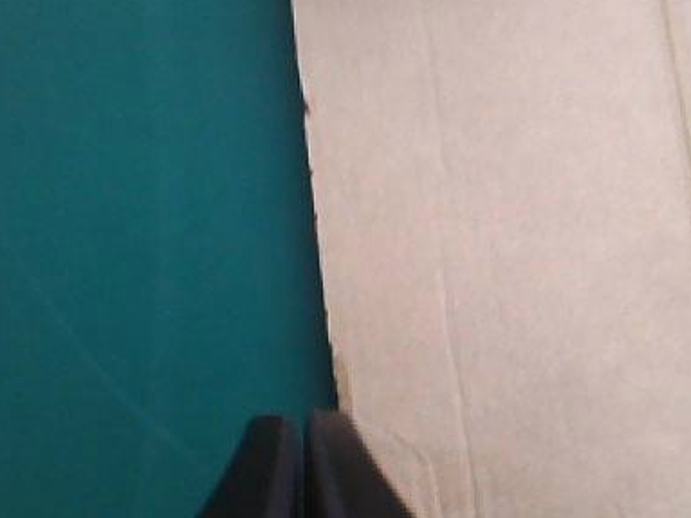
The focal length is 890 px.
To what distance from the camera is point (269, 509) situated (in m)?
0.091

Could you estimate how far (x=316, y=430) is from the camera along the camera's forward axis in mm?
110

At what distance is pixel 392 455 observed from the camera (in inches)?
9.68

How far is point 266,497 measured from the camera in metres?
0.093

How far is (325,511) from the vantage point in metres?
0.091

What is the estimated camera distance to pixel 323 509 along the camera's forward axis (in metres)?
0.092
